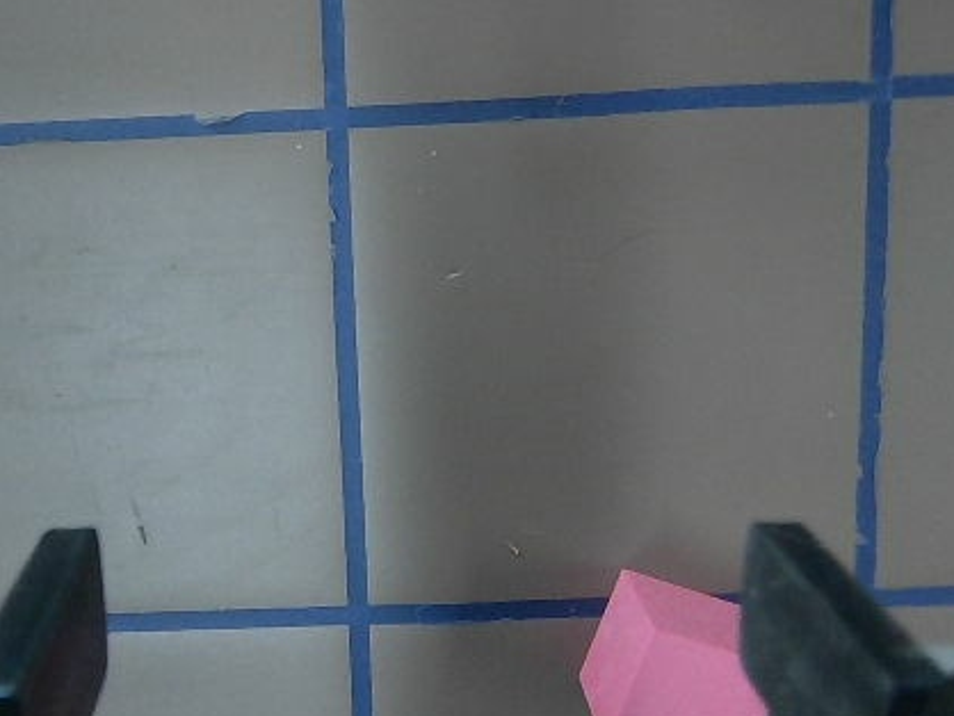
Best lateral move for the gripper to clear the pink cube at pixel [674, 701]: left.
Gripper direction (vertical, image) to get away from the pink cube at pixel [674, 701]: up.
